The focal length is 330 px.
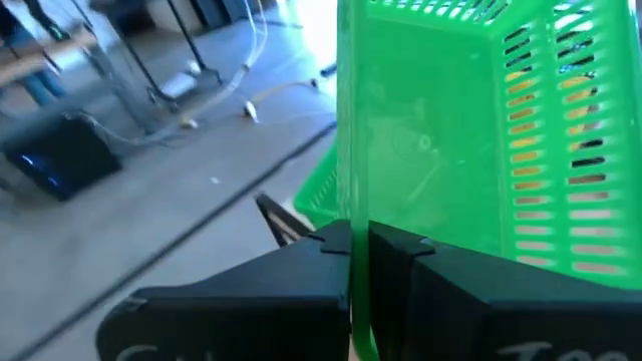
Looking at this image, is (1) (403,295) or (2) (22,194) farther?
(2) (22,194)

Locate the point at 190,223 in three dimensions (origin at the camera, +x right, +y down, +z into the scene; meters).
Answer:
(-0.666, 0.201, 1.610)

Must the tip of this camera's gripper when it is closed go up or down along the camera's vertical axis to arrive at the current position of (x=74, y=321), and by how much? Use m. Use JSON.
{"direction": "down", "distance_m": 0.560}

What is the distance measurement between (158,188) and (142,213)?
183mm

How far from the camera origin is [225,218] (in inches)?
62.46

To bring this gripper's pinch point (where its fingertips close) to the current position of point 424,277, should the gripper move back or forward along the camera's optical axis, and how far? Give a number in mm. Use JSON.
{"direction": "back", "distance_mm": 52}

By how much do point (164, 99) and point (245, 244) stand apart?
5.053 ft

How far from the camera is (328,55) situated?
2659 mm

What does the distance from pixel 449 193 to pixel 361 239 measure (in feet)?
0.39

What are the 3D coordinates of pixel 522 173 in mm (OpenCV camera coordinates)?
(115, -5, 187)

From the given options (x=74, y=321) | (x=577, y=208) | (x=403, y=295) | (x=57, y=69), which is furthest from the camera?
(x=57, y=69)

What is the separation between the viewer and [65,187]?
1873 millimetres

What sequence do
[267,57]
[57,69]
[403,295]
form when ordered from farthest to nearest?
[267,57] → [57,69] → [403,295]

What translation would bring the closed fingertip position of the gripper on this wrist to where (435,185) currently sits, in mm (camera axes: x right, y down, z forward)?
(55, -18, 79)

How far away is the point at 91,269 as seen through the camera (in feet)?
4.97

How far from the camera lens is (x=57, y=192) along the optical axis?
1858 mm

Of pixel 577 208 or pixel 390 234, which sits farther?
pixel 577 208

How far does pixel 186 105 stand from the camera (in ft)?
8.01

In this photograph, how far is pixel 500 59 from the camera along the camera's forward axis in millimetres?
200

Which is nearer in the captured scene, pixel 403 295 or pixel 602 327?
pixel 602 327

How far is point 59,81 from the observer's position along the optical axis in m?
2.04

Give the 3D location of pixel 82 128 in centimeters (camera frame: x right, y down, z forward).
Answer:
(-138.3, -30.8, 184.0)

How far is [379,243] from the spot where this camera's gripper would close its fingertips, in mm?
28

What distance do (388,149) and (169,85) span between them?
2.64 metres

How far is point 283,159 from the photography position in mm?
1818

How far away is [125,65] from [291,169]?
5.188ft

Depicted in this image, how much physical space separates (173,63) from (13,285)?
6.529 ft
